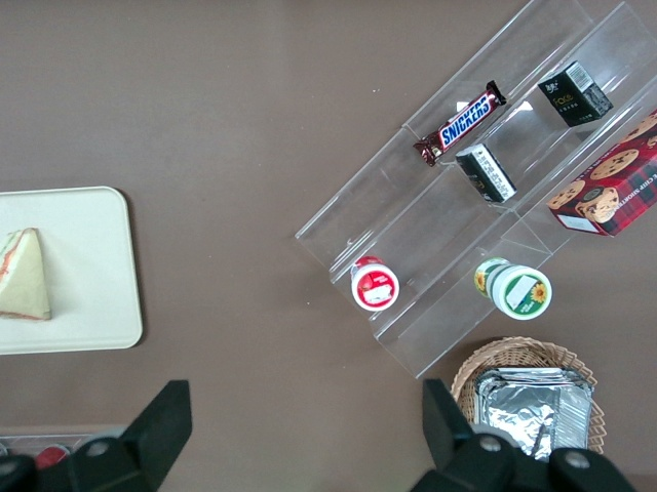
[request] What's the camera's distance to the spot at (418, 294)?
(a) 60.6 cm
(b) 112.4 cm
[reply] a
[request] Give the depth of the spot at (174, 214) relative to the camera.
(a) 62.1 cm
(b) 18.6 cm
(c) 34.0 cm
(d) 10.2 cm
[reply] a
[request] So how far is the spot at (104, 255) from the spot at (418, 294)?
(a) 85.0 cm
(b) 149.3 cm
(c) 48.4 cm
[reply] c
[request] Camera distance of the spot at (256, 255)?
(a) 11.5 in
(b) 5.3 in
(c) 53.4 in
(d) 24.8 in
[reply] d
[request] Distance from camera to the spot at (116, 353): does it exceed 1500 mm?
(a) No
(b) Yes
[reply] a
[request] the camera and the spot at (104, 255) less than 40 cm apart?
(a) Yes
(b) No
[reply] b
